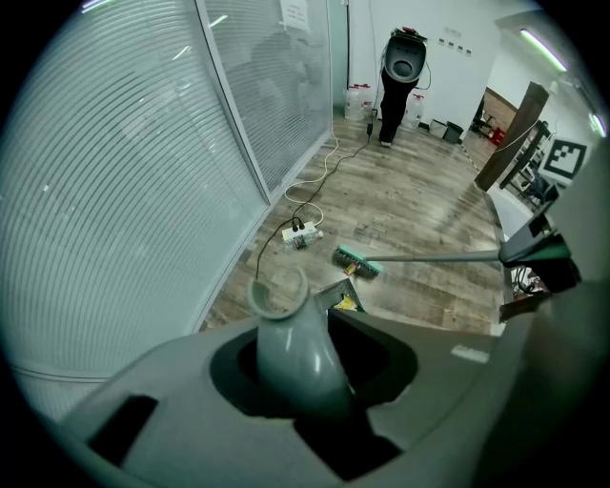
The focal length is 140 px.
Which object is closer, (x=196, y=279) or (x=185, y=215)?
(x=185, y=215)

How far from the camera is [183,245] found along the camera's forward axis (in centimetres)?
53.5

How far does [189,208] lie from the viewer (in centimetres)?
51.2

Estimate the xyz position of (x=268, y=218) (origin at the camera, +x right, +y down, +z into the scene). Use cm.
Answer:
(-28.7, -16.5, 101.5)

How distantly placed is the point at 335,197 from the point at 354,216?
0.214 meters

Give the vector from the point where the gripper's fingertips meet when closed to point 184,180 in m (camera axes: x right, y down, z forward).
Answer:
(-0.503, -0.298, 0.337)

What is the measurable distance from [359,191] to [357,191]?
0.015 m

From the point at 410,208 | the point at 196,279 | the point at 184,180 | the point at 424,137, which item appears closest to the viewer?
the point at 184,180

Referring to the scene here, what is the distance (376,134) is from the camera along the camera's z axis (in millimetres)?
1538

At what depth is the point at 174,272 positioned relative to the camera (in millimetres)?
520

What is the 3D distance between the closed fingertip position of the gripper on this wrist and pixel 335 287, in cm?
67.5

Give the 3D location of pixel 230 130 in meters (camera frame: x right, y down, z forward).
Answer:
(-0.369, -0.530, 0.533)

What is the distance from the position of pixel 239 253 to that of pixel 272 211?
38.6cm

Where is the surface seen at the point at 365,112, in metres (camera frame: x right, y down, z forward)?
(0.940, -2.106, 1.793)

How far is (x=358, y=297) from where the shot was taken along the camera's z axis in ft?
2.312

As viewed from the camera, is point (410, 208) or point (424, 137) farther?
point (424, 137)

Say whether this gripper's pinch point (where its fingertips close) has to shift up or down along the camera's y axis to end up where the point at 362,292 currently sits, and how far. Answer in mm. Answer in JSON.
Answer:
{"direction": "down", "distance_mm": 218}

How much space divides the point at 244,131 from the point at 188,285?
83.0cm

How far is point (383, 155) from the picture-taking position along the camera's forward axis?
1.285 meters

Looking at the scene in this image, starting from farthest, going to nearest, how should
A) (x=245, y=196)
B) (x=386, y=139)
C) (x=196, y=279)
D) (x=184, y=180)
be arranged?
(x=386, y=139)
(x=245, y=196)
(x=196, y=279)
(x=184, y=180)

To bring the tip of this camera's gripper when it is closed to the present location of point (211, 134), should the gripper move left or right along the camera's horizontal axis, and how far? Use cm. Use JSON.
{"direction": "left", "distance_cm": 42.2}

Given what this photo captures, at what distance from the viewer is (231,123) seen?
50.5 cm

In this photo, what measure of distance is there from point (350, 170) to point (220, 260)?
1249 millimetres

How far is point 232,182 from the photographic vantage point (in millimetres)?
681

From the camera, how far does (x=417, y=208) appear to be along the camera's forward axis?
937 mm

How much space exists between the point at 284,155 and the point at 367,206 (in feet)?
2.393
